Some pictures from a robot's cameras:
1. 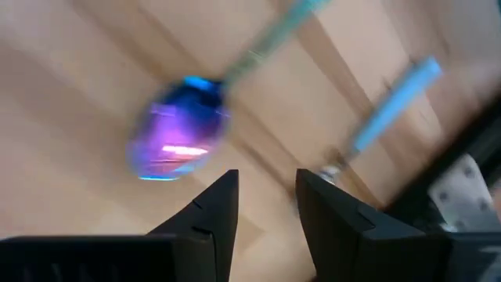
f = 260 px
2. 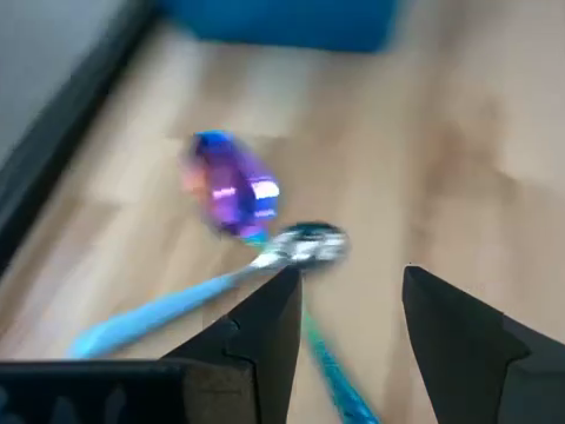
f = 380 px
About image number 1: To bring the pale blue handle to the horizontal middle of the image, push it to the left.
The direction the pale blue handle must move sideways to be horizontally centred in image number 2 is right.
